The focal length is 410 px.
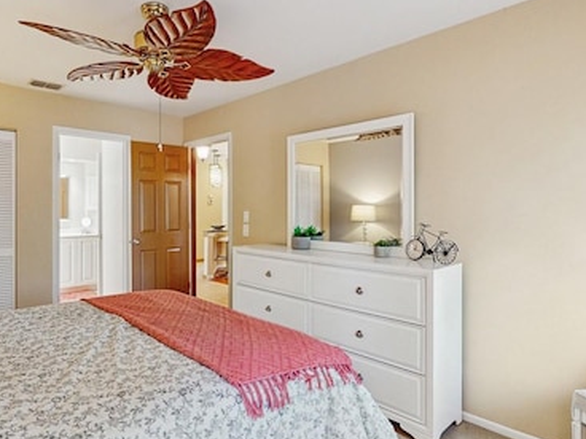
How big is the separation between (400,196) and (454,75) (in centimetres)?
82

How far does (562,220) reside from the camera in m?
2.44

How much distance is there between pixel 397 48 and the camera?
9.80 feet

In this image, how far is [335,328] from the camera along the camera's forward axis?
2796 millimetres

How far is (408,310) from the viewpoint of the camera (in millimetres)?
2484

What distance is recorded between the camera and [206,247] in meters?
7.20

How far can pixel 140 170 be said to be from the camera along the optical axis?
4.28 metres

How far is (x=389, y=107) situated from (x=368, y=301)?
4.53ft

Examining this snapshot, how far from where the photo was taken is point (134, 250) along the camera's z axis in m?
4.22

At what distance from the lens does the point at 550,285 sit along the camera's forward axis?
98.3 inches

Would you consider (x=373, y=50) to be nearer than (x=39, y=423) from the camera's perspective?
No

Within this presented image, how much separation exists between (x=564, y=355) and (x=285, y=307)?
1.59 meters

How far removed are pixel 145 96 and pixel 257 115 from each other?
1.14 meters

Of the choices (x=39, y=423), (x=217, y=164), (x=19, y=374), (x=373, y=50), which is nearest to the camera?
(x=39, y=423)

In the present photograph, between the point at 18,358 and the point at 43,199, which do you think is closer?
the point at 18,358

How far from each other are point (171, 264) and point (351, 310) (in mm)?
2576

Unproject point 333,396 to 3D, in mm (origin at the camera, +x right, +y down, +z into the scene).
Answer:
(137, 681, 1630)

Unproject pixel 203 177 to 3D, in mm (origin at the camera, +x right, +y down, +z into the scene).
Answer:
(-1804, -826, 7722)

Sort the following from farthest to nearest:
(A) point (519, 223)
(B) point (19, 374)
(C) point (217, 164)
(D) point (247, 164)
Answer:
(C) point (217, 164) > (D) point (247, 164) > (A) point (519, 223) > (B) point (19, 374)

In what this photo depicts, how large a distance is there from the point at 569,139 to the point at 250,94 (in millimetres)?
2567

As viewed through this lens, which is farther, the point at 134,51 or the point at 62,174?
the point at 62,174

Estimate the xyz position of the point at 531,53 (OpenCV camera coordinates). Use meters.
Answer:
(1.27, -0.92, 2.50)

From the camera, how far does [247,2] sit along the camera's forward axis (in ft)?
7.25
